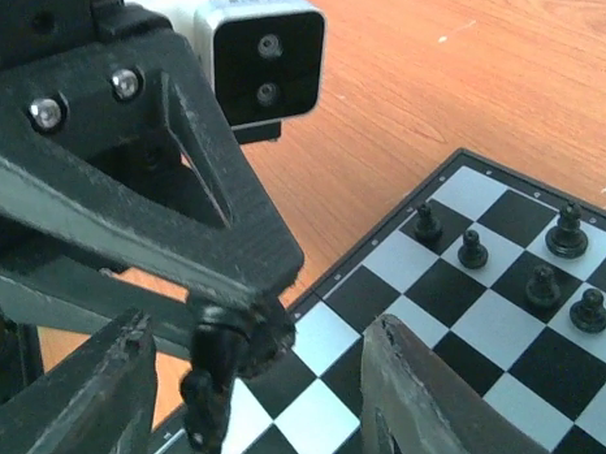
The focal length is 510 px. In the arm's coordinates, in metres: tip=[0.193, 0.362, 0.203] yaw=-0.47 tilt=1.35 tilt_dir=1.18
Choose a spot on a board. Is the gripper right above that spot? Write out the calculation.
Board: at (583, 393)
Where the gripper would land: (264, 333)
Gap right in the picture ≈ 0.088 m
Gap up in the picture ≈ 0.048 m, ignoring height (the point only appears below the landing spot because of the viewpoint)
Picture right, in the arm's axes = (cos(yaw), sin(yaw)) = (cos(-0.47), sin(-0.47)) = (0.892, -0.453)
Picture up, in the arm's axes = (-sin(yaw), cos(yaw)) = (0.453, 0.892)
Move = gap right · picture right + gap up · picture up = 0.088 · (0.892, -0.453) + 0.048 · (0.453, 0.892) = (0.100, 0.003) m
Target = tip + move = (0.193, 0.362) + (0.100, 0.003) = (0.293, 0.365) m
Distance to move = √(0.100² + 0.003²) = 0.100 m
Lined up (within 0.02 m)? 0.100 ≥ 0.02, so no
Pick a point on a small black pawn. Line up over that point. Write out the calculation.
Small black pawn: at (588, 312)
Where the gripper would land: (264, 333)
Gap right in the picture ≈ 0.103 m
Gap up in the picture ≈ 0.079 m
Picture right, in the arm's axes = (cos(yaw), sin(yaw)) = (cos(-0.47), sin(-0.47)) = (0.892, -0.453)
Picture up, in the arm's axes = (-sin(yaw), cos(yaw)) = (0.453, 0.892)
Move = gap right · picture right + gap up · picture up = 0.103 · (0.892, -0.453) + 0.079 · (0.453, 0.892) = (0.128, 0.024) m
Target = tip + move = (0.193, 0.362) + (0.128, 0.024) = (0.321, 0.386) m
Distance to move = √(0.128² + 0.024²) = 0.130 m
Lined up before the move (within 0.02 m)? 0.130 ≥ 0.02, so no
